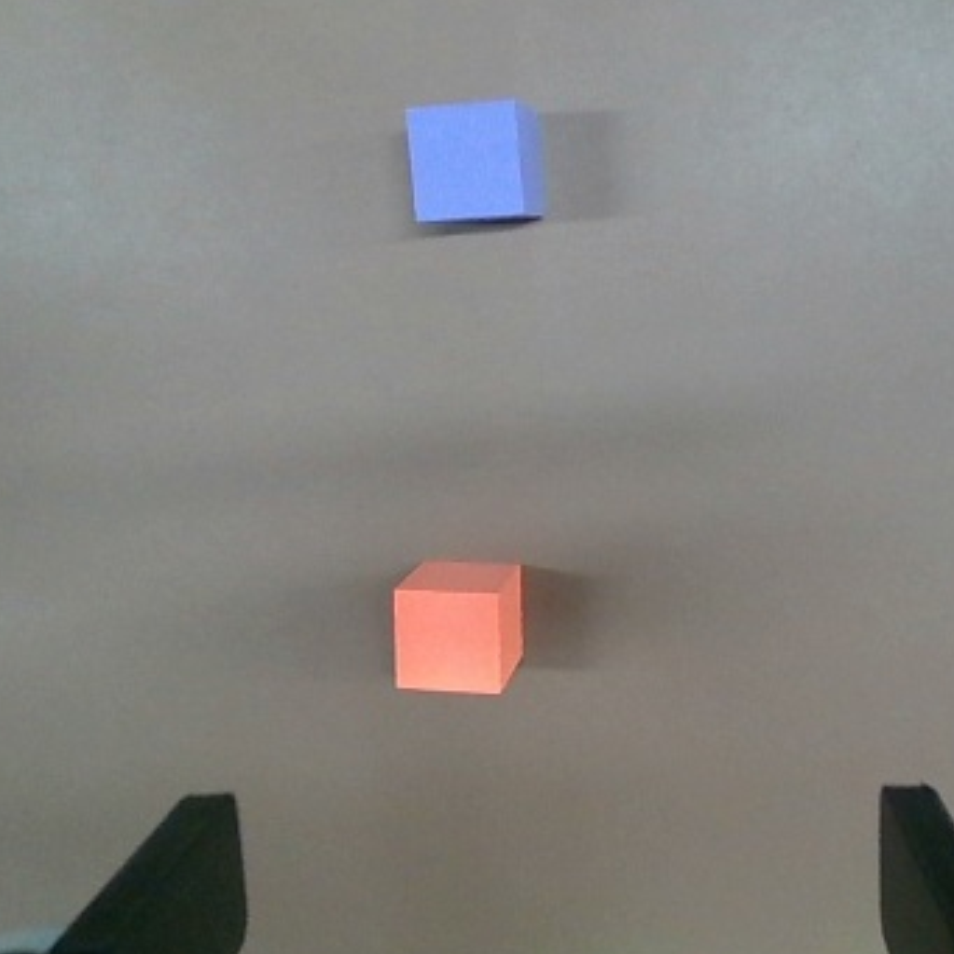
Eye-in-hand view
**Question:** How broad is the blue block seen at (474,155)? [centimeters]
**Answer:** 7.0cm

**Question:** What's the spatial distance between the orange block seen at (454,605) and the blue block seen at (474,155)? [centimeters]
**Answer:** 25.1cm

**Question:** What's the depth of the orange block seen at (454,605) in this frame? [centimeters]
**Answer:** 61.7cm

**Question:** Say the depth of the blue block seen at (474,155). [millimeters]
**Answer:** 576mm

